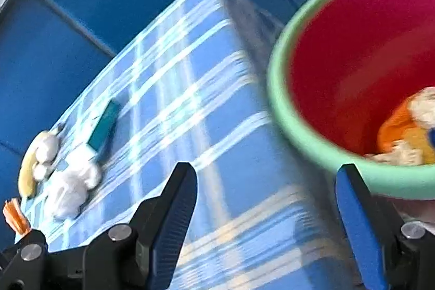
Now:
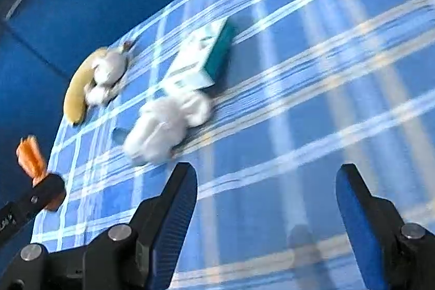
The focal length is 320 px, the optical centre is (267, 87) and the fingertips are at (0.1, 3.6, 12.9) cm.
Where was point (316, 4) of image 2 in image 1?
[166, 76]
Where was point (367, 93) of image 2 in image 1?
[185, 147]
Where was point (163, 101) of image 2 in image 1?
[66, 172]
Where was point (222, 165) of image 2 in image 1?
[107, 214]
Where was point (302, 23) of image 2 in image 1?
[156, 94]
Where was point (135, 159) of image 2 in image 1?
[54, 217]
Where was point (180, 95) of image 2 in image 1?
[78, 166]
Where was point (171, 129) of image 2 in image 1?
[74, 192]
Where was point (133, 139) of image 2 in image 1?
[50, 203]
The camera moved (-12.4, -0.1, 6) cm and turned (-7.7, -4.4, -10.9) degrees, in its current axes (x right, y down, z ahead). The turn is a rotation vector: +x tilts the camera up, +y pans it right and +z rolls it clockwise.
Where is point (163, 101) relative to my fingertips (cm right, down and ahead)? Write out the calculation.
Same point in image 1: (66, 172)
Lens distortion: too large to triangulate
Estimated depth ≈ 26.4 cm
Right of the camera ≈ -9.0 cm
Down from the camera ≈ 1.2 cm
Offset = (right, down, depth) − fingertips = (-9.0, 1.2, 26.4) − (0.1, 3.6, 12.9) = (-9.1, -2.4, 13.5) cm
Is that point where the fingertips would close? no
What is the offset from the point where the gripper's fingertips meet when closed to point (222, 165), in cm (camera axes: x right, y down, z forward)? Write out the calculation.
Same point in image 1: (107, 214)
Lens distortion: too large to triangulate
Estimated depth ≈ 24.2 cm
Right of the camera = (x − centre x) × depth ÷ focal length = (222 − 267) × 24.2 ÷ 320 = -3.4 cm
Down from the camera = (y − centre y) × depth ÷ focal length = (165 − 87) × 24.2 ÷ 320 = 5.9 cm
Offset = (right, down, depth) − fingertips = (-3.4, 5.9, 24.2) − (0.1, 3.6, 12.9) = (-3.5, 2.3, 11.3) cm
Is that point where the fingertips would close? no
